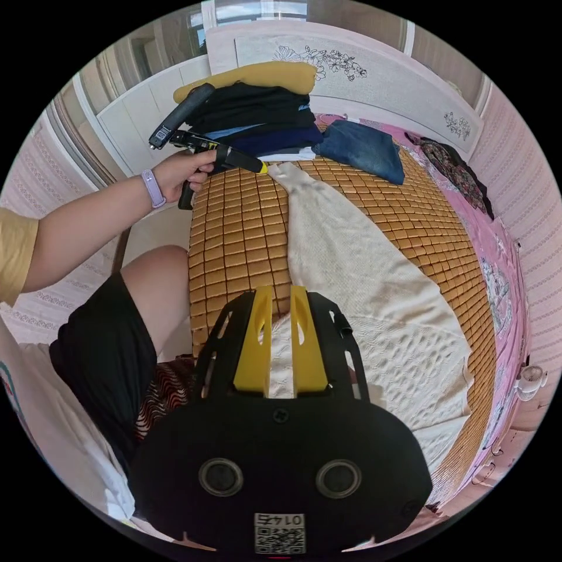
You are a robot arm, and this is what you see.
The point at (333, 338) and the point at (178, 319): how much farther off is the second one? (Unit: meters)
0.191 meters
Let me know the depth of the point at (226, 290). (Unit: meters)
0.257 meters
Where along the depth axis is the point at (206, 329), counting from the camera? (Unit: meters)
0.242 meters
